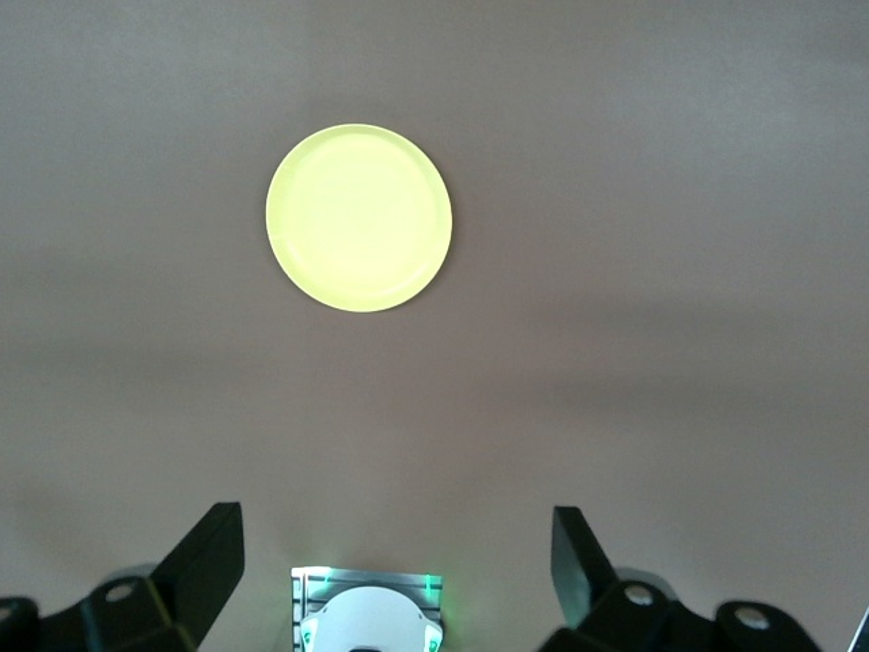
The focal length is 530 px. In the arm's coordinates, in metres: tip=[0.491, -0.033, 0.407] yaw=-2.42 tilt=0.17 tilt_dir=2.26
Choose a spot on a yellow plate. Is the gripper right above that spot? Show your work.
Yellow plate: pixel (357, 204)
Where the gripper would land: (425, 277)
Offset right in the image ≈ -0.067 m
Offset up in the image ≈ 0.074 m
Image right, in the arm's axes = (cos(yaw), sin(yaw)) = (cos(-2.42), sin(-2.42)) = (-0.751, -0.661)
Image up, in the arm's axes = (-sin(yaw), cos(yaw)) = (0.661, -0.751)
Move = offset right · image right + offset up · image up = -0.067 · (-0.751, -0.661) + 0.074 · (0.661, -0.751) = (0.099, -0.011) m
Goal = tip + move = (0.491, -0.033) + (0.099, -0.011) = (0.590, -0.044) m
Distance to move = √(0.099² + (-0.011)²) = 0.100 m
Lined up (within 0.02 m)? 0.100 ≥ 0.02, so no
